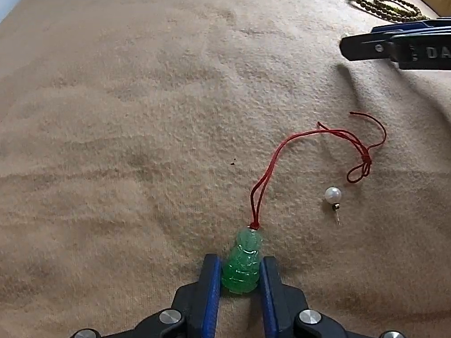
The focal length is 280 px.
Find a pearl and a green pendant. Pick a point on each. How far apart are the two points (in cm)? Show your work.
Pearl: at (332, 195), depth: about 13.2 cm
Green pendant: at (240, 272), depth: about 11.0 cm
Offset across the image: about 5.6 cm
Depth offset = 13.2 - 11.0 = 2.2 cm
Straight-line distance = sqrt(offset across the image^2 + depth offset^2) = sqrt(5.6^2 + 2.2^2) = 6.0 cm
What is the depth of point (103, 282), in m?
0.112
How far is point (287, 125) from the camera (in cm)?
15.1
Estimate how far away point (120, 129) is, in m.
0.145
